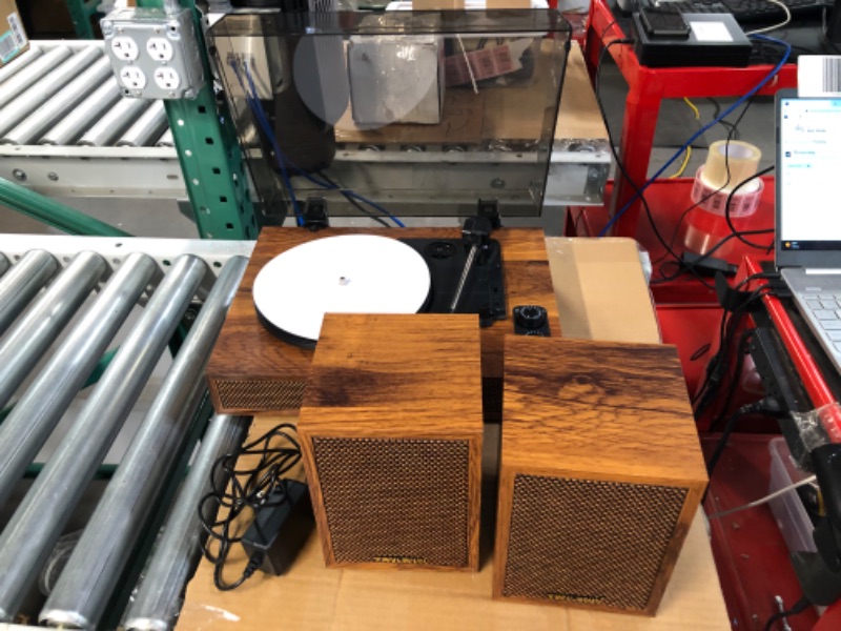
The depth at the black power adapter located at (279, 529) is 31.9in.
In camera coordinates, the plastic bin located at (788, 501) has a depth of 44.8in.
The estimated depth of the white turntable platter located at (340, 283) from the camera is 36.9in.
In camera coordinates, the gray electrical outlet box located at (154, 53) has a depth of 38.4in.
Between point (447, 468) and point (228, 106), the one lying at greater depth is point (228, 106).
Looking through the camera, point (246, 331) is about 36.0in away.
In camera coordinates, point (258, 196) has a depth of 45.7in.
